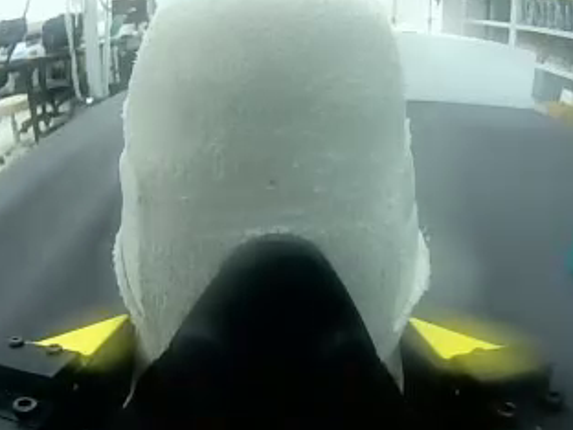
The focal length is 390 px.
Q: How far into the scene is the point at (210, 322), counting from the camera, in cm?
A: 7.2 cm or so.
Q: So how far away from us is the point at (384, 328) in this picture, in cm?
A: It's 8.9 cm away.
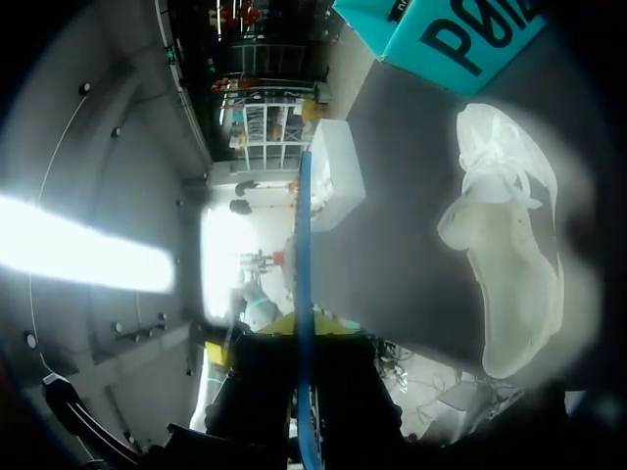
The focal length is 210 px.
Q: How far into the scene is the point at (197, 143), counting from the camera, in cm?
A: 395.9 cm or so.
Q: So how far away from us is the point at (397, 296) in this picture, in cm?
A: It's 42.6 cm away.
